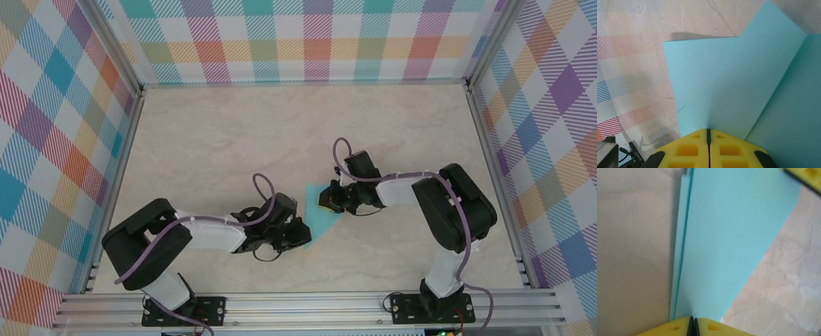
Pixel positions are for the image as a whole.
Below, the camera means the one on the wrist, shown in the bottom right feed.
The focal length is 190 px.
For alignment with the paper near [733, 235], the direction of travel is right.
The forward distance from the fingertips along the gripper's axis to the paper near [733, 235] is twenty-six millimetres.
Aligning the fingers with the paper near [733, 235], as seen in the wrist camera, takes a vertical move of thirty-eight millimetres up.
